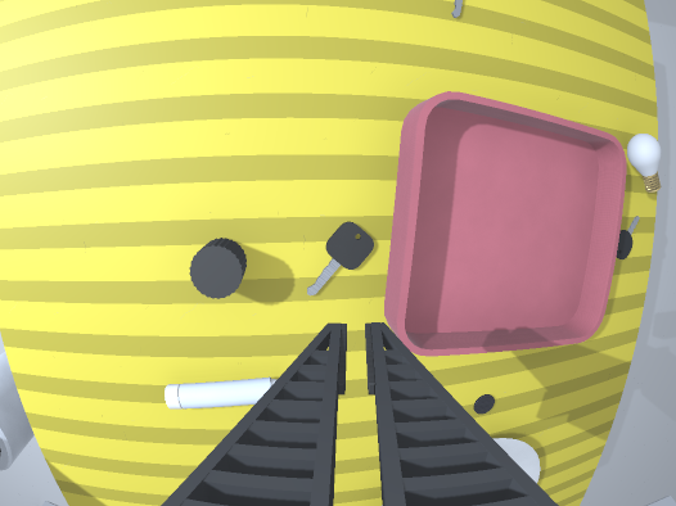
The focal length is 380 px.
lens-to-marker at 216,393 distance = 24.3 cm
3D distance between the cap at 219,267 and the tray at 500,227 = 19.7 cm
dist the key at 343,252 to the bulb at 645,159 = 27.4 cm
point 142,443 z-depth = 26.0 cm
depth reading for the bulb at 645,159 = 24.8 cm
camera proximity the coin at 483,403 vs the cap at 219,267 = The cap
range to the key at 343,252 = 25.0 cm
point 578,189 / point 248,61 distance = 27.2 cm
